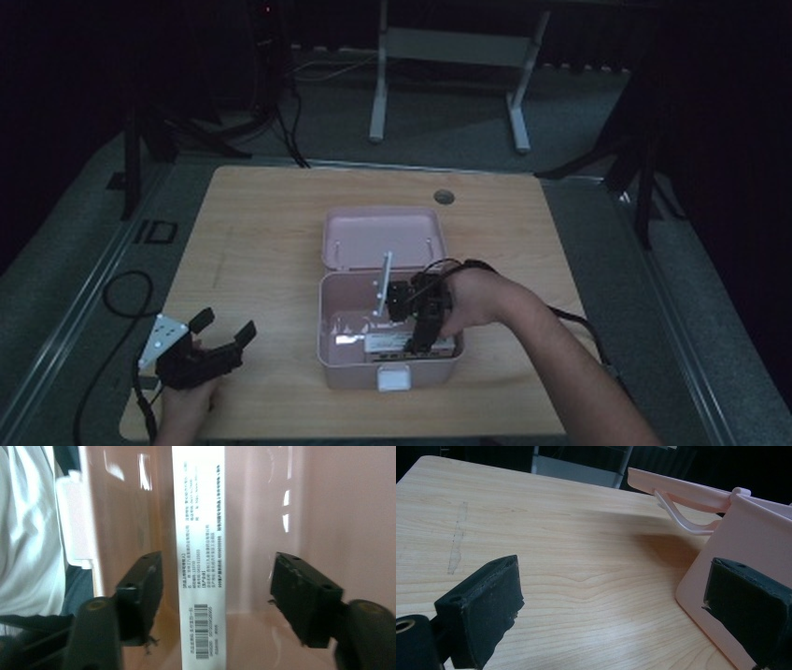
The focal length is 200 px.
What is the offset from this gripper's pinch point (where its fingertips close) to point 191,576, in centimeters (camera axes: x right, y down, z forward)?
(-1.2, 0.2, 0.4)

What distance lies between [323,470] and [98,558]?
0.621ft

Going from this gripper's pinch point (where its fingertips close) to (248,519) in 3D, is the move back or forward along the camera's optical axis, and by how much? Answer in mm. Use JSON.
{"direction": "forward", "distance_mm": 89}

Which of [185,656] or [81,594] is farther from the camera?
[81,594]

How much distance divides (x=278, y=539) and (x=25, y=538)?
0.262 meters

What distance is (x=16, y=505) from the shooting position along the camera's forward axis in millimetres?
198

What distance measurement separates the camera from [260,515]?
0.659 ft

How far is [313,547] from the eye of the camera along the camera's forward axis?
7.61 inches

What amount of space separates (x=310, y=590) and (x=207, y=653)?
0.078 m

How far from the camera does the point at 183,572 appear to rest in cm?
11.6

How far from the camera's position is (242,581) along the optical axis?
0.702 ft

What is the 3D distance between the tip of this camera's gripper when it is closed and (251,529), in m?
0.109

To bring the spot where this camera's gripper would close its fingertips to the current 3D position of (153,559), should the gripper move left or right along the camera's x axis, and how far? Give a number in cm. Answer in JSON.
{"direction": "left", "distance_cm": 2.9}

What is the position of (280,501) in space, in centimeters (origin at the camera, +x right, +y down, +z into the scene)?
(8.2, -5.6, 19.8)

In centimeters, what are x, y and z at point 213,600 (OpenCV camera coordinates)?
(1.0, 2.5, 11.9)

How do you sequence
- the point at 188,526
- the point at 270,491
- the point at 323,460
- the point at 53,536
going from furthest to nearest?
the point at 53,536 > the point at 270,491 > the point at 323,460 > the point at 188,526

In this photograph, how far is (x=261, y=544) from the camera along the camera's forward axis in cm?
20.7

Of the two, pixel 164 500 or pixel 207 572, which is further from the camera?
pixel 164 500

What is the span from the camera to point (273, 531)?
204mm

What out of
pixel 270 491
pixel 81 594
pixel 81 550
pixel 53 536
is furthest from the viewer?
pixel 81 594

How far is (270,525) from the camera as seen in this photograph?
0.665ft

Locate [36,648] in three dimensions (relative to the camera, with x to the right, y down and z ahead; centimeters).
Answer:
(-31.7, 17.7, 39.7)

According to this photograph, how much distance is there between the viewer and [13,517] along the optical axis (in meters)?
0.200

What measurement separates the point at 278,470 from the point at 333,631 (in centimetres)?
16.5

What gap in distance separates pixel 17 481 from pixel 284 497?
261mm

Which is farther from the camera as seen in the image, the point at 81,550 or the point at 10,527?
the point at 10,527

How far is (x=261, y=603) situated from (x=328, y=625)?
0.480 ft
